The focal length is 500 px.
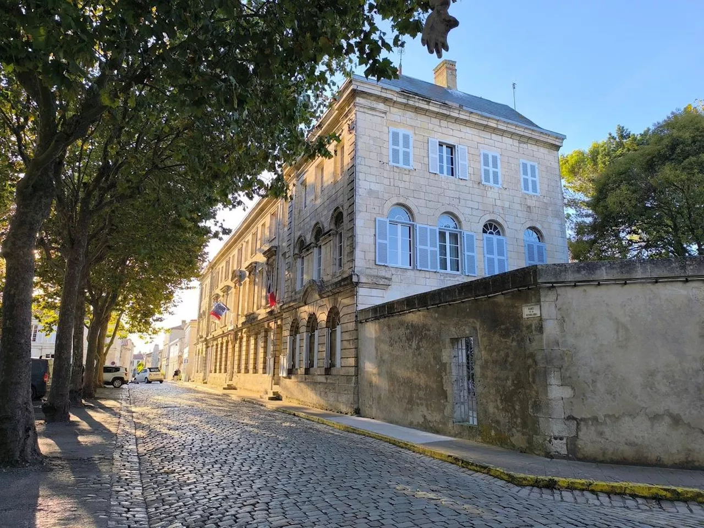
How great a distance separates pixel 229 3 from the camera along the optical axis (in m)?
5.27

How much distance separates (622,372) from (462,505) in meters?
4.13

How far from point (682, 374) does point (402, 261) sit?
414 inches

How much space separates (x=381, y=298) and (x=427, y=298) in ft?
16.1

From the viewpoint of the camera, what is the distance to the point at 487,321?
994 centimetres

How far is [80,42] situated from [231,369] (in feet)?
106

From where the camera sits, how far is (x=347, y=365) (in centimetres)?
1669

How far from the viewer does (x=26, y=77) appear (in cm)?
695

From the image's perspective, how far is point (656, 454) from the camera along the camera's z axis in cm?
767

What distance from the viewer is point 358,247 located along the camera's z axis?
54.9 feet

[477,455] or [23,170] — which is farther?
[23,170]

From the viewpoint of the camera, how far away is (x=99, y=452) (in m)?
8.47

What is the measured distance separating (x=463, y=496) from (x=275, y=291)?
20339 millimetres

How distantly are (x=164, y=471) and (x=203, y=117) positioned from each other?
6.15 m

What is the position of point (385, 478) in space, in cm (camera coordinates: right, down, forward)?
(47, 299, 702)

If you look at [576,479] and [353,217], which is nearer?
[576,479]

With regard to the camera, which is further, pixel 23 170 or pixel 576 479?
pixel 23 170

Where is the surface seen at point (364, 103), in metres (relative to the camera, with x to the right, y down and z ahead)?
(0.46, -5.73, 17.95)

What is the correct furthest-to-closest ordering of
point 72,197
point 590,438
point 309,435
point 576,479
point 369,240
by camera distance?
point 369,240 → point 72,197 → point 309,435 → point 590,438 → point 576,479

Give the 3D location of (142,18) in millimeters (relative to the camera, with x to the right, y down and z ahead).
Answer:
(-2458, -2884, 5902)

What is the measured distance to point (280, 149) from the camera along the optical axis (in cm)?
1041

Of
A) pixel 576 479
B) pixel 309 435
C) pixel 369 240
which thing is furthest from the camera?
pixel 369 240

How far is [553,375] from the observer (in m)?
8.39
